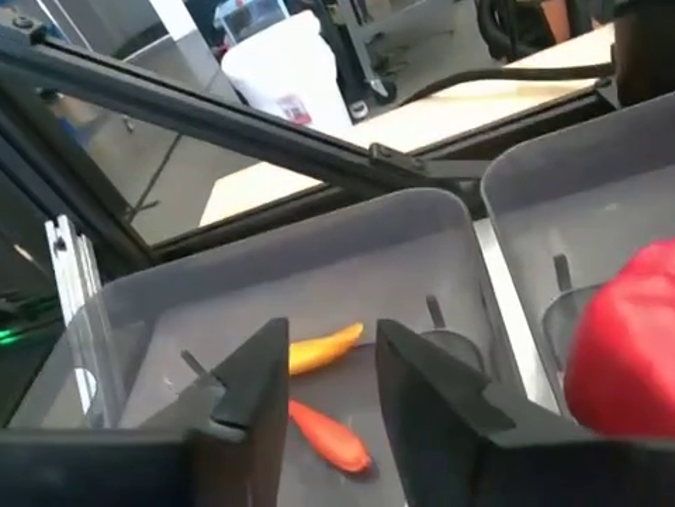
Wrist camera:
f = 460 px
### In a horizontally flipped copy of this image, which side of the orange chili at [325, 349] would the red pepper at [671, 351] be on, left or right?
Left

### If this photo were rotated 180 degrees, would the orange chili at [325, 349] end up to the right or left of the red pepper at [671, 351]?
Right

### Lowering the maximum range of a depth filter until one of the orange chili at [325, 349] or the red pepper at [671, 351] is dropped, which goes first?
The orange chili

